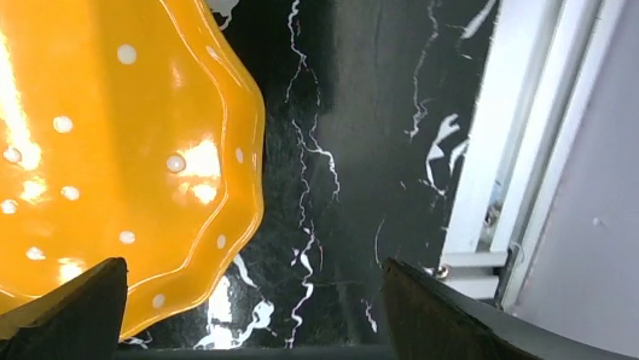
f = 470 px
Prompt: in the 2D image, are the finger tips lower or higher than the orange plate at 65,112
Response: lower

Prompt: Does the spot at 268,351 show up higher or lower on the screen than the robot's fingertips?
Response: lower

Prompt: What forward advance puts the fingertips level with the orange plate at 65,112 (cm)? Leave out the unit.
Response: 7.1

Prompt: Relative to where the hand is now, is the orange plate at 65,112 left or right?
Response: left

